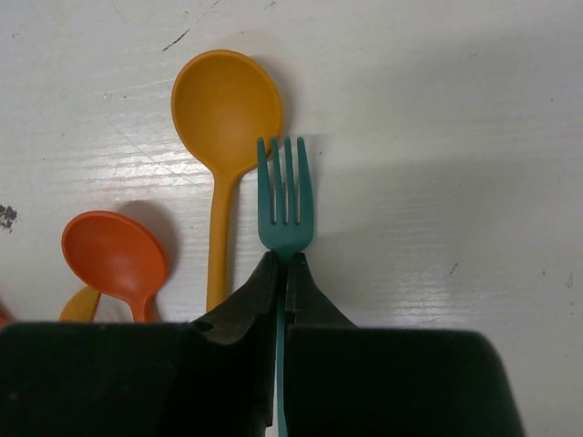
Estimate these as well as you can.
**Question:** The yellow-orange spoon at <226, 105> vs point <512, 378>: is the first one nearer the camera?
**Answer:** Yes

**Question:** Determine the distance from the red-orange spoon at <114, 255> to the yellow-orange spoon at <226, 105>. Use a full sentence.
**Answer:** A string stretched from the red-orange spoon at <114, 255> to the yellow-orange spoon at <226, 105> would measure 77 millimeters.

**Question:** how far between point <512, 378> and point <329, 263>
Tell me briefly.
**Answer:** Straight-line distance, point <512, 378> to point <329, 263>: 95 millimeters.

**Question:** In this image, is the red-orange spoon at <114, 255> over 60 millimeters away from the camera?
**Answer:** Yes

**Question:** I want to know how far the teal fork at <285, 196> is from the camera. Use a full sentence.
**Answer:** From the lens, the teal fork at <285, 196> is about 143 millimeters away.

**Question:** How far is point <233, 271> from where the picture was taken? Use a full sentence.
**Answer:** Point <233, 271> lies at roughly 154 millimeters from the camera.

